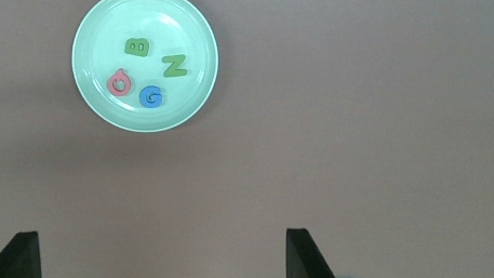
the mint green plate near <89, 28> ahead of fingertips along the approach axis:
42.1 centimeters
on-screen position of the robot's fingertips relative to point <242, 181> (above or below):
Below
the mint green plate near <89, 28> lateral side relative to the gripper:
Left
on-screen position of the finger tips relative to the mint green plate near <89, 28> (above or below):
Below
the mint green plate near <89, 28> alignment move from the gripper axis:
12.4 centimeters to the left; 8.9 centimeters up
